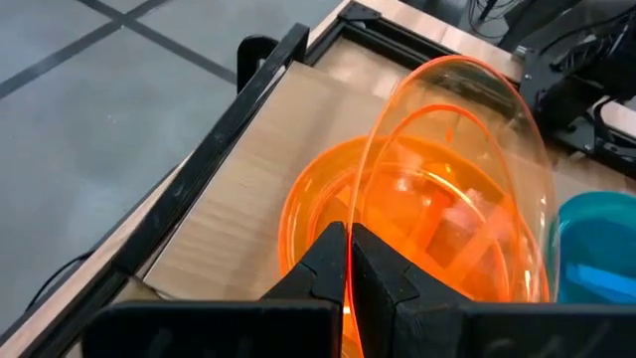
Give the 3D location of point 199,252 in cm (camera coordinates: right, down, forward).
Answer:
(-6.6, 3.8, 17.4)

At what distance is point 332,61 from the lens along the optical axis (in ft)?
1.711

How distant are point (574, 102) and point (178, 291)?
549 mm

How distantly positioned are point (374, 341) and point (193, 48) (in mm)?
1836

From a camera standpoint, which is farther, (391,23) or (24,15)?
(24,15)

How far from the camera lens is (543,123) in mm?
490

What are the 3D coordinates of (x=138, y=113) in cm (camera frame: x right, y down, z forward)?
(-77.5, -28.8, 136.3)

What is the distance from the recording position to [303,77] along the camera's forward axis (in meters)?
0.264

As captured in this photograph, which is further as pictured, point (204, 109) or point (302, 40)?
point (204, 109)

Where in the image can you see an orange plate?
(457, 179)

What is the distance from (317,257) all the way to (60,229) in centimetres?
134.5

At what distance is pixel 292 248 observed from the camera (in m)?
0.168

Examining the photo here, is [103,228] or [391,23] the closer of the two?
[391,23]

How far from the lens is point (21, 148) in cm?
119.5

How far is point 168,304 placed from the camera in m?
0.034

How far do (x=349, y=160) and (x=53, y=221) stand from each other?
1.297 metres

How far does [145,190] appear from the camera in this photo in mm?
1199

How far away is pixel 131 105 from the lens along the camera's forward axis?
137.8cm
